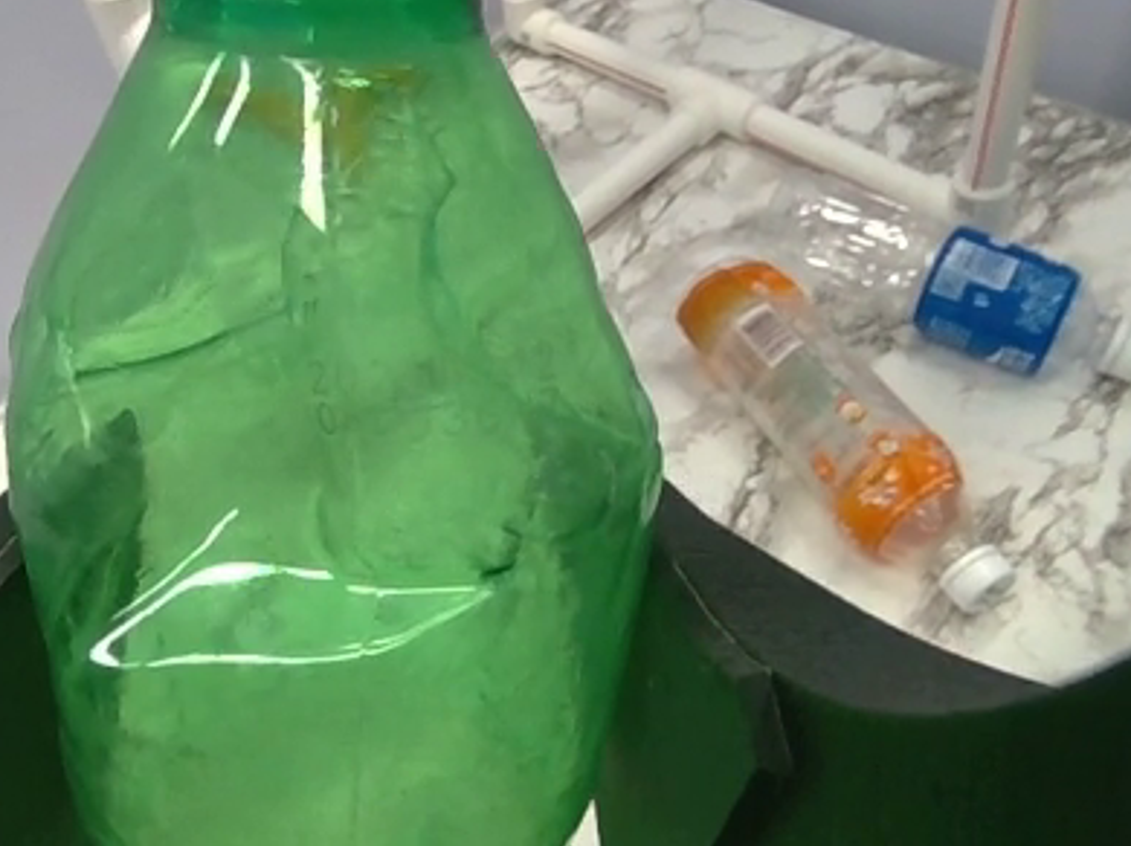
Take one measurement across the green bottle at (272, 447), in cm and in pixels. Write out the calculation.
Real size: about 5.3 cm
Edges: (14, 491), (640, 386)
Size in pixels = sqrt((640 - 14)^2 + (491 - 386)^2) = 635 px
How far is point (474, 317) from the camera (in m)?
0.085
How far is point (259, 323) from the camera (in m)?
0.082
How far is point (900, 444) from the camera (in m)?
0.543
